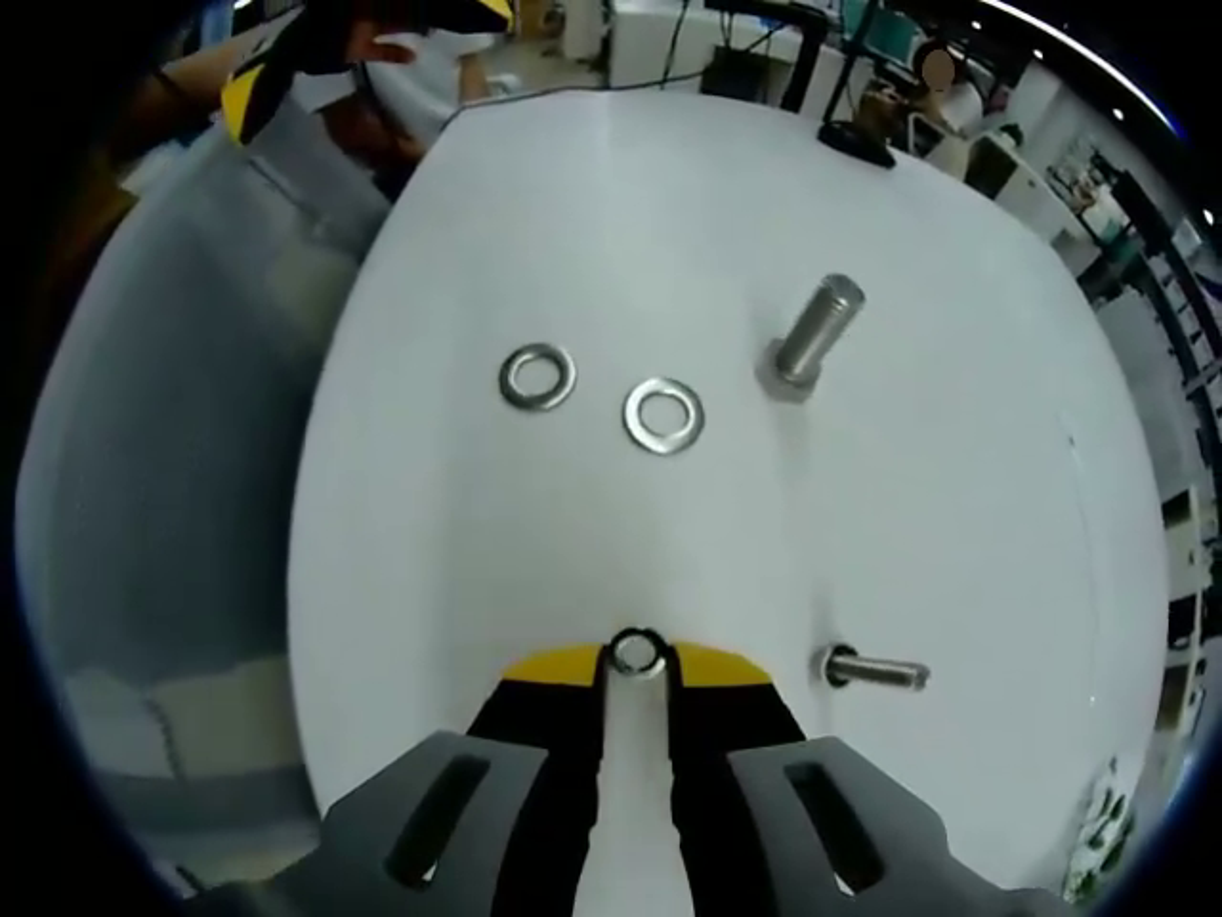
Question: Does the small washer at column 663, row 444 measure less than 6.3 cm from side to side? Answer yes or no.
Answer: Yes.

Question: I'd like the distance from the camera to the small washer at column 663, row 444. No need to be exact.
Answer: Approximately 17 cm.

